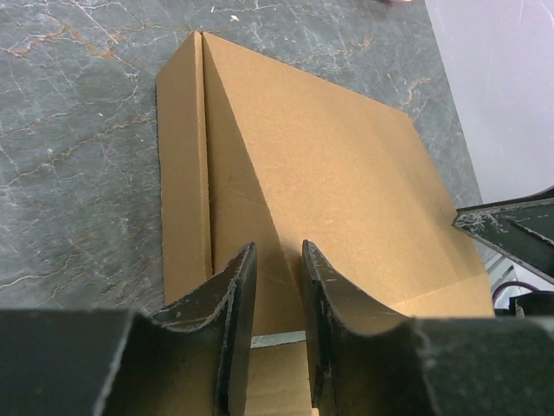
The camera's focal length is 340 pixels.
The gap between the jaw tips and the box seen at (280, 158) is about 0.058 m.
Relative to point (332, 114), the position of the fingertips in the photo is lower.
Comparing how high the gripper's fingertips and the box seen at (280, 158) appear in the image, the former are lower.
